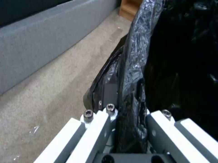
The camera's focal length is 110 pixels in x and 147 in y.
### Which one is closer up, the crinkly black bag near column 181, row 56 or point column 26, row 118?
The crinkly black bag near column 181, row 56

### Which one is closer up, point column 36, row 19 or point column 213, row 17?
Point column 213, row 17

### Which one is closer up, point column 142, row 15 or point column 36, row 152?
Point column 142, row 15

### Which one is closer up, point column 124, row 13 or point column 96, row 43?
Point column 96, row 43

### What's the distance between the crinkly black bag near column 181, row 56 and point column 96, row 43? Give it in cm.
59.8 centimeters

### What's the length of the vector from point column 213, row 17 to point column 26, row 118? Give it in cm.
53.0 centimeters

